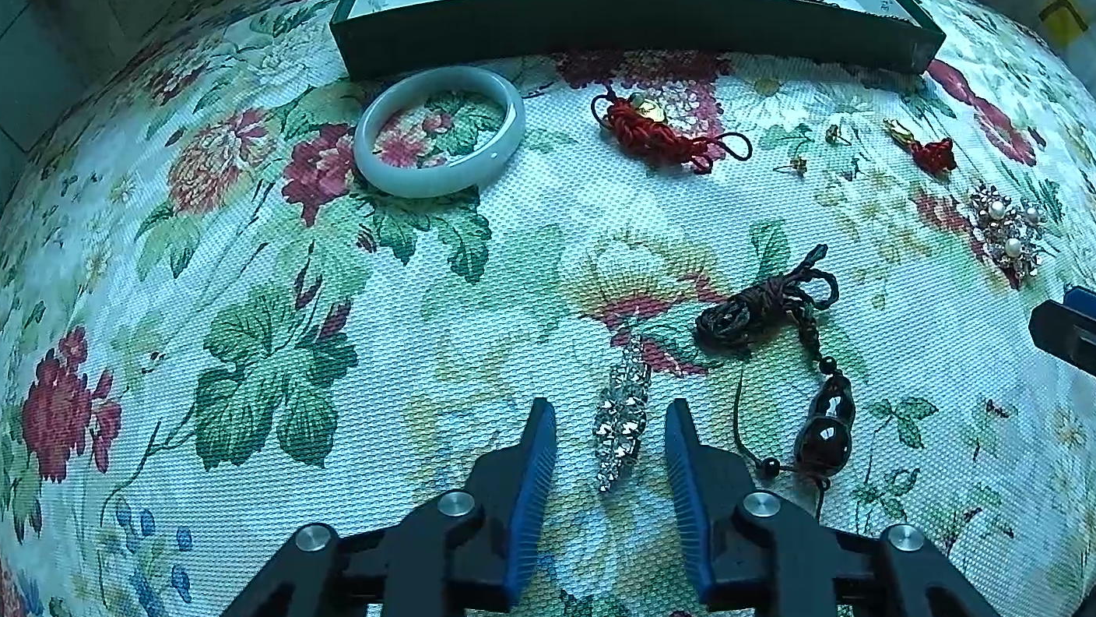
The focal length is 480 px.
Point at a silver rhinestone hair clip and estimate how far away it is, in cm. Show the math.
Pixel: (622, 403)
Edge pixels: (596, 412), (645, 422)
Apparent size = sqrt((645 - 596)**2 + (422 - 412)**2) = 50 px
Physical size ~ 1.4 cm
Distance = focal length * physical size / apparent size = 480 * 1.4 / 50 = 13.4 cm
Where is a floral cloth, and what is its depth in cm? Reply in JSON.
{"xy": [233, 343], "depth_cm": 13.0}
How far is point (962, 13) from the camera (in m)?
0.324
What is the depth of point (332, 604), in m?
0.054
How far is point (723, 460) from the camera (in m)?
0.093
